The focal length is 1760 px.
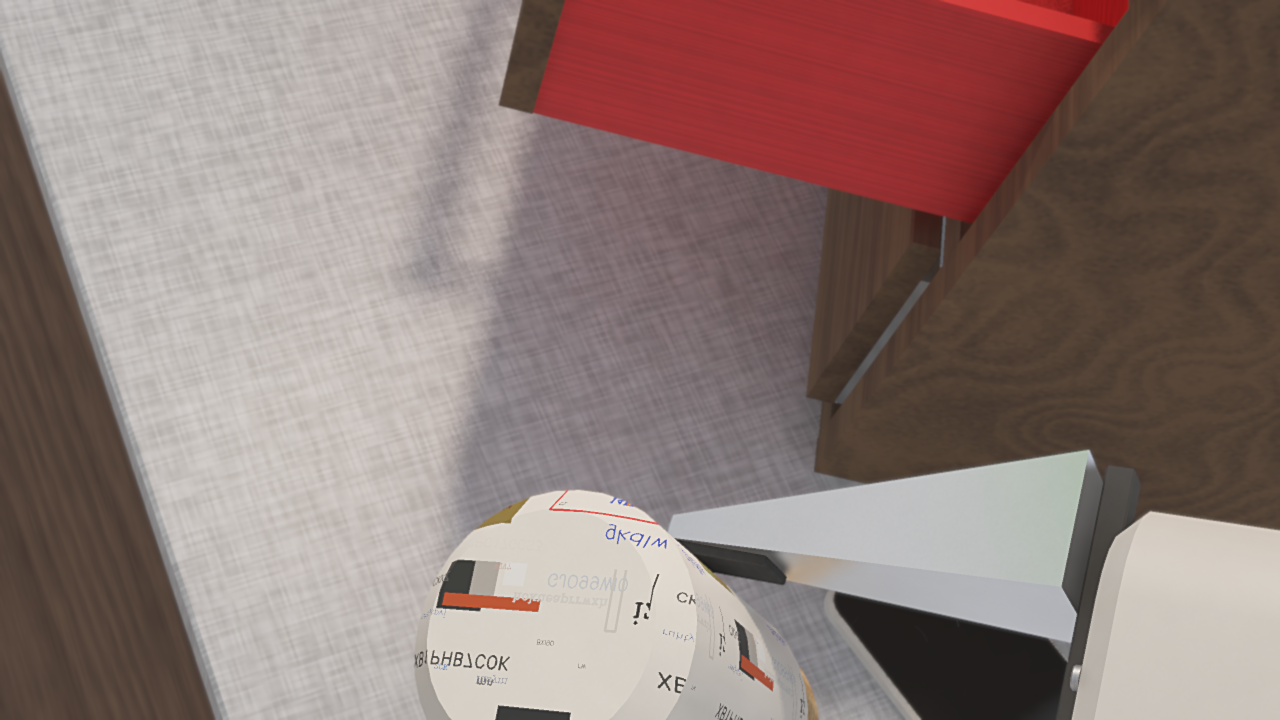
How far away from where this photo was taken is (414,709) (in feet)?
2.170

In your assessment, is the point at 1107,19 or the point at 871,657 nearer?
the point at 1107,19

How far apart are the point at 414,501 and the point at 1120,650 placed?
0.417 metres

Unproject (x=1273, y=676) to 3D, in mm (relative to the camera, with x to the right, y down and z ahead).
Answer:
(112, 56, 311)

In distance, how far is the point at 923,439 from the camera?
70.8 cm

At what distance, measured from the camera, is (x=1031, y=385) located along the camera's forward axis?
2.164 ft

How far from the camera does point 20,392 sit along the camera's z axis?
4.583 ft

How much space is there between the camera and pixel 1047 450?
27.61 inches

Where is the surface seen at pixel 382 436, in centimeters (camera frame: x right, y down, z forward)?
(-10.4, 3.1, 71.0)

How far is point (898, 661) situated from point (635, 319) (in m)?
0.183

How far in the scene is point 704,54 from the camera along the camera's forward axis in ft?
1.843

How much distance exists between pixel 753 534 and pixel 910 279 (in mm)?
298

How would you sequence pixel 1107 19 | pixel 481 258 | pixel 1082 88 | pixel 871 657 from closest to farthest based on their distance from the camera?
pixel 1082 88, pixel 1107 19, pixel 871 657, pixel 481 258

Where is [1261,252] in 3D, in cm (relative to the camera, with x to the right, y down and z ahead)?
(20.0, -3.5, 56.7)

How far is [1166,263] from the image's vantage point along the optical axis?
1.903ft

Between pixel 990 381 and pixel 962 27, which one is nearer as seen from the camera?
pixel 962 27

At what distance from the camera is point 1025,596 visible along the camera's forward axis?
347 millimetres

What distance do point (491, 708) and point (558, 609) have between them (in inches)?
0.89

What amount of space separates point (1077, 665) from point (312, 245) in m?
0.481

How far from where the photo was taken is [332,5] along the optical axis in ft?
2.636

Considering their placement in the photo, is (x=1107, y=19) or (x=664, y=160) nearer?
(x=1107, y=19)

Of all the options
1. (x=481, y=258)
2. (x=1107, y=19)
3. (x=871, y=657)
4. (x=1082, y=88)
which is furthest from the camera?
(x=481, y=258)

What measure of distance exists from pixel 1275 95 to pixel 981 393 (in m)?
0.196
